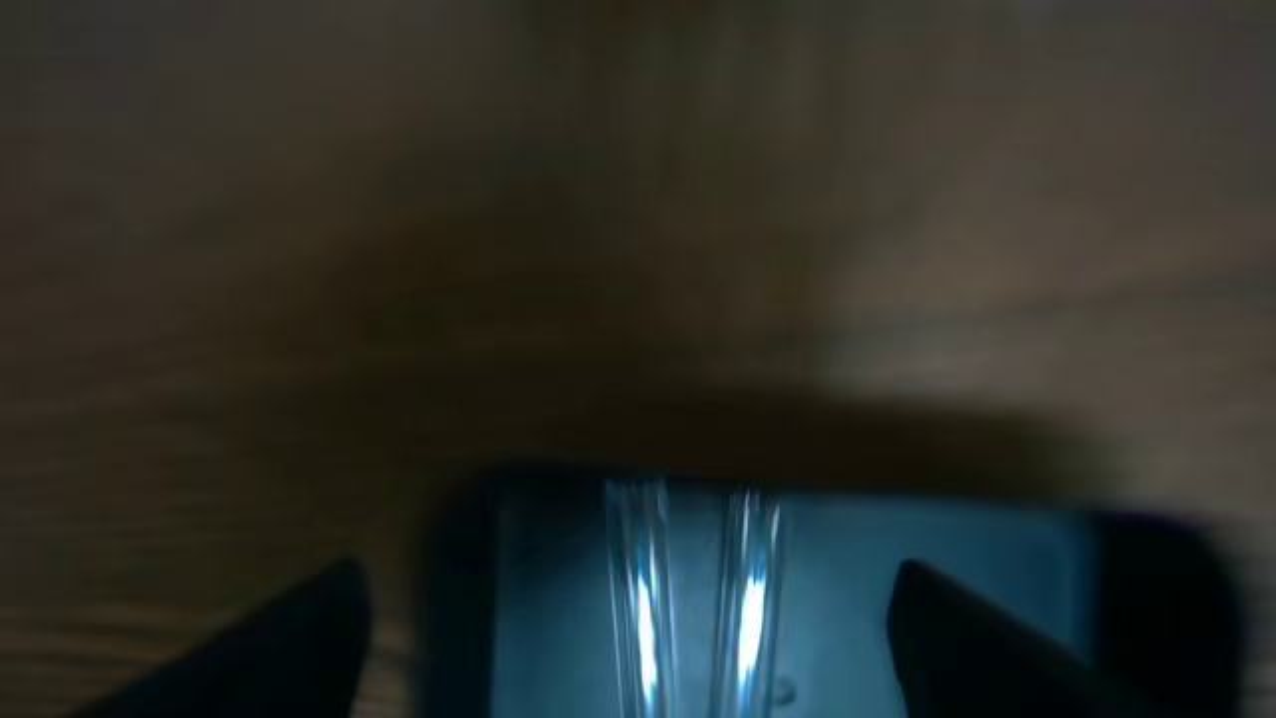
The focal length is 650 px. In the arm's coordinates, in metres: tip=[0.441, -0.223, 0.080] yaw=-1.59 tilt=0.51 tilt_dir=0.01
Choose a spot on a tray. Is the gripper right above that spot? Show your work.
Tray: at (539, 579)
Spot straight below the gripper: (635, 503)
Error right in the image ≈ -0.027 m
Error up in the image ≈ -0.023 m
Image right, in the arm's axes = (cos(yaw), sin(yaw)) = (cos(-1.59), sin(-1.59)) = (-0.019, -1.000)
Image up, in the arm's axes = (-sin(yaw), cos(yaw)) = (1.000, -0.019)
Move = error right * image right + error up * image up = -0.027 * (-0.019, -1.000) + (-0.023) * (1.000, -0.019) = (-0.022, 0.027) m
New position = tip + move = (0.441, -0.223) + (-0.022, 0.027) = (0.419, -0.196) m
Distance to move = sqrt((-0.022)^2 + 0.027^2) = 0.035 m
Lined up (within 0.02 m)? 0.035 >= 0.02, so no
